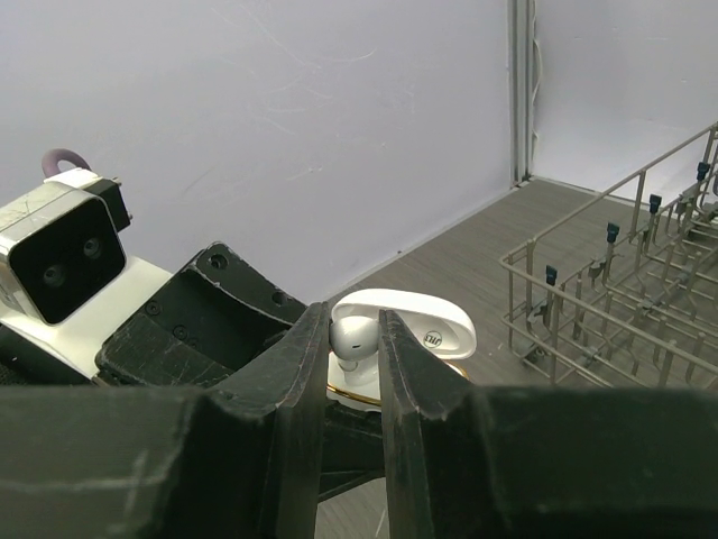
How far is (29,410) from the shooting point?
33 mm

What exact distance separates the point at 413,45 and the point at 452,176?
24.0 cm

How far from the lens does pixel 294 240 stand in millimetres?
679

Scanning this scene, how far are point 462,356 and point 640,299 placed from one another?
44.5 centimetres

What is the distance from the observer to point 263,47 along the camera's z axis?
21.41 inches

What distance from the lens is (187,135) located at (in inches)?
21.18

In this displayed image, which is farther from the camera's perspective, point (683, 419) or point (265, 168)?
point (265, 168)

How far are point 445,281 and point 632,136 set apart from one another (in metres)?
0.39

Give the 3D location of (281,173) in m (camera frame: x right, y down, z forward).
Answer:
(-0.113, -0.135, 0.623)

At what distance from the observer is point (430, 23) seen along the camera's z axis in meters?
0.65

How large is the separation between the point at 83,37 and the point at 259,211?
0.28m

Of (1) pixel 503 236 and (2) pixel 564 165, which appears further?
(2) pixel 564 165

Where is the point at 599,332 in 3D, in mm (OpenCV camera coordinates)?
(271, 72, 495)

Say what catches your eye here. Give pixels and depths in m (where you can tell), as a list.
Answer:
- case (417, 321)
- white earbud (357, 338): 0.142 m

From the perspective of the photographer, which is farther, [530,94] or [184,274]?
[530,94]

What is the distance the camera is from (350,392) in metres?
0.16

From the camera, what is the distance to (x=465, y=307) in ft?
1.93

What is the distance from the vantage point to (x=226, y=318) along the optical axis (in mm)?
193
